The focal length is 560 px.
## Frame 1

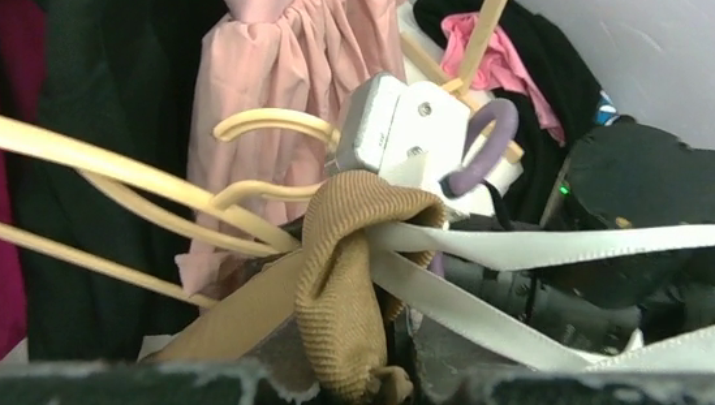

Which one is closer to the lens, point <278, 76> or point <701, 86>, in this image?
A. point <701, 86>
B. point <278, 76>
B. point <278, 76>
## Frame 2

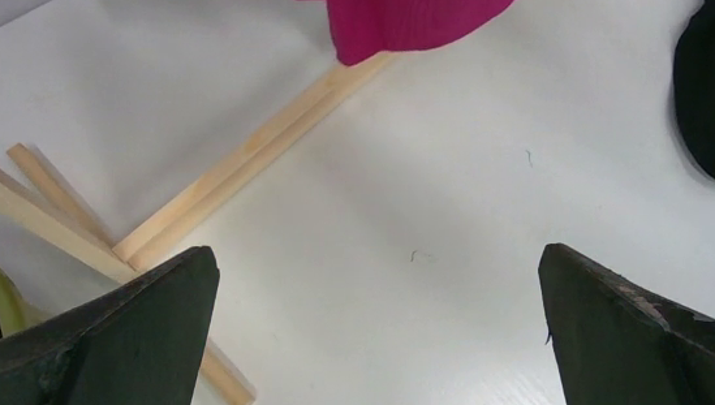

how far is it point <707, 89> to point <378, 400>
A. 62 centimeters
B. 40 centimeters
B. 40 centimeters
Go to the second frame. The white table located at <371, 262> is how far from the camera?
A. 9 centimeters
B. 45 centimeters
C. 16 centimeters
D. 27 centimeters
B. 45 centimeters
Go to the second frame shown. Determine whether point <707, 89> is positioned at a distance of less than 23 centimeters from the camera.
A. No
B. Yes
A. No
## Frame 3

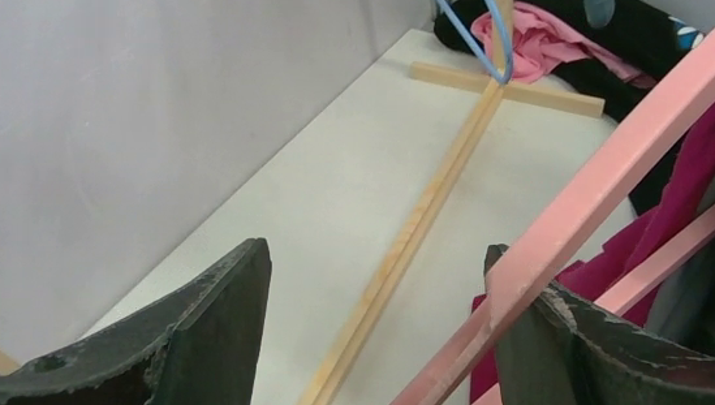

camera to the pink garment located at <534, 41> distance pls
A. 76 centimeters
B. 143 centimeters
A. 76 centimeters
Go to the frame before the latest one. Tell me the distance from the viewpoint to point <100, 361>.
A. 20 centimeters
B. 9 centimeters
B. 9 centimeters
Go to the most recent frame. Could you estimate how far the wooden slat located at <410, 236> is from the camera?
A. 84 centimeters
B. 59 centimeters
B. 59 centimeters
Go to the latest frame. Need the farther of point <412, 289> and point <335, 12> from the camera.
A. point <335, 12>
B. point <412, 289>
A. point <335, 12>
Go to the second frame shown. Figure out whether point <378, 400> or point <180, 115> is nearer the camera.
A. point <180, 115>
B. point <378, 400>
B. point <378, 400>
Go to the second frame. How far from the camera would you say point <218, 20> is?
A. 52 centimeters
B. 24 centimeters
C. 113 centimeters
A. 52 centimeters
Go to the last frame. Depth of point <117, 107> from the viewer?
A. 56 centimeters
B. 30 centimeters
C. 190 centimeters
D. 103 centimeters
A. 56 centimeters
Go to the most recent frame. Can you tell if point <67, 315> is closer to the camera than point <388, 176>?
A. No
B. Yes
B. Yes
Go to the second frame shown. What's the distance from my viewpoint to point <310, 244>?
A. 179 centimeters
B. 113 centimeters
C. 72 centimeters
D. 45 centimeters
D. 45 centimeters
